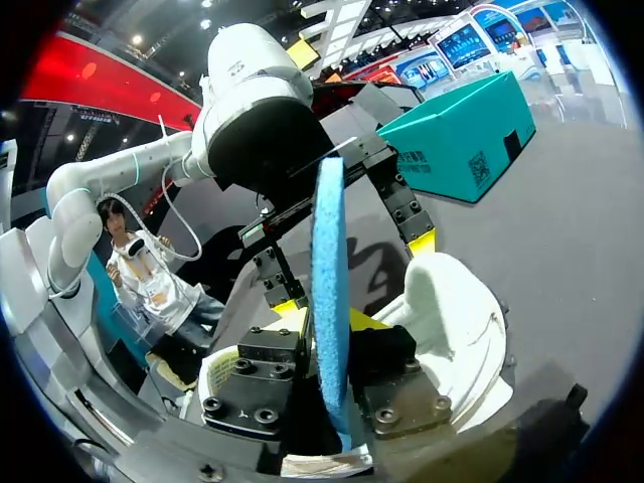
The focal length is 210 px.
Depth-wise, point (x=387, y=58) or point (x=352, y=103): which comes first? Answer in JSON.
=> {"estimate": "point (x=352, y=103)"}
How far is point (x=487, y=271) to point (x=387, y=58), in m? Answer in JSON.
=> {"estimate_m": 7.6}
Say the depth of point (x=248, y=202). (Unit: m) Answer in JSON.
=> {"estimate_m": 2.4}
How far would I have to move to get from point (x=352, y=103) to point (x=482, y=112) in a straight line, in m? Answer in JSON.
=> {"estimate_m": 2.5}
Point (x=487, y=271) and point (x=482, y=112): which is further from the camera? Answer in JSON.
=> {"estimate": "point (x=482, y=112)"}
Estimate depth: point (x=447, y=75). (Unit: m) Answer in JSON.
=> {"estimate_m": 4.4}
